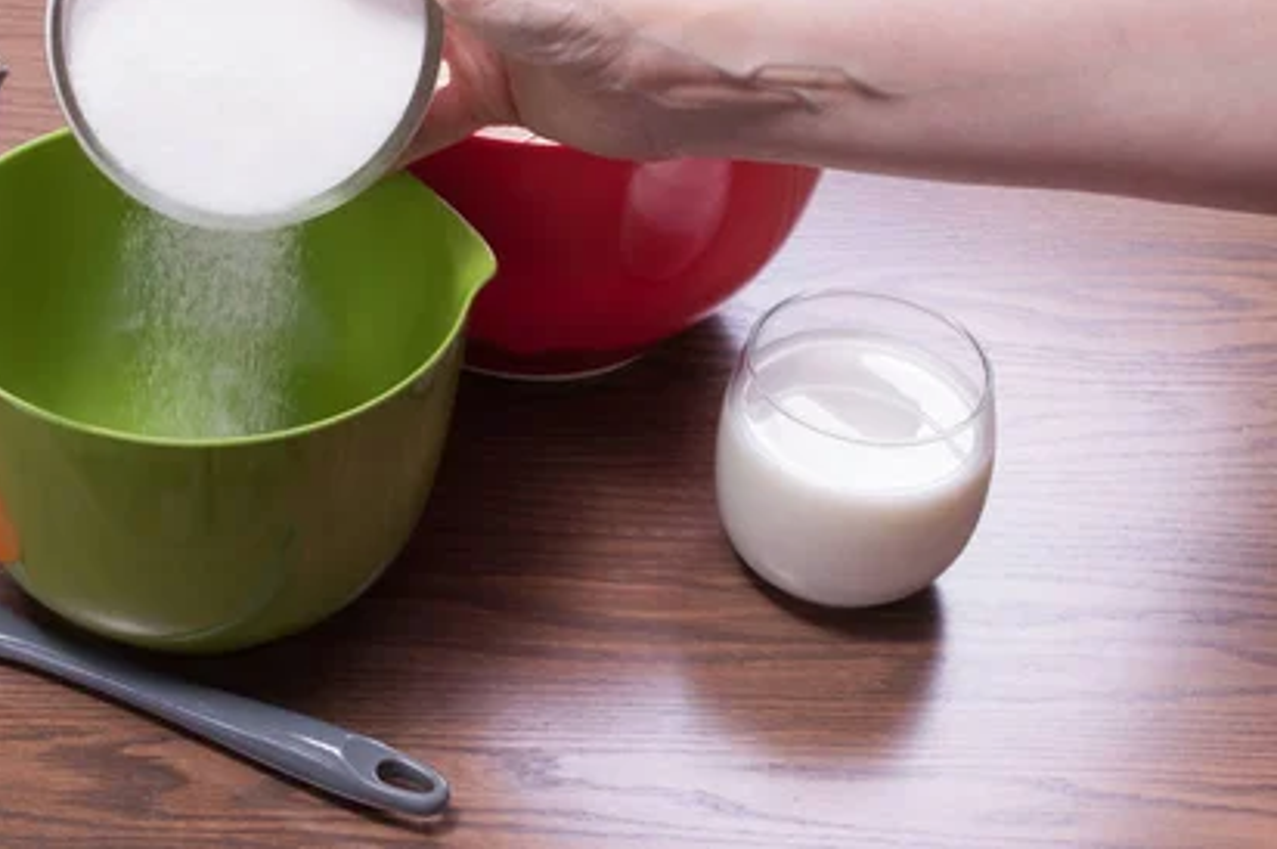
Query: Looking at the picture, what's the actual width of the glass of milk at (853, 447) in cm? Leave out the unit.
Result: 8.9
Query: dist the red mixing bowl at (599, 209) to the glass of milk at (853, 447) in cm? Leave out the unit.
Result: 11.7
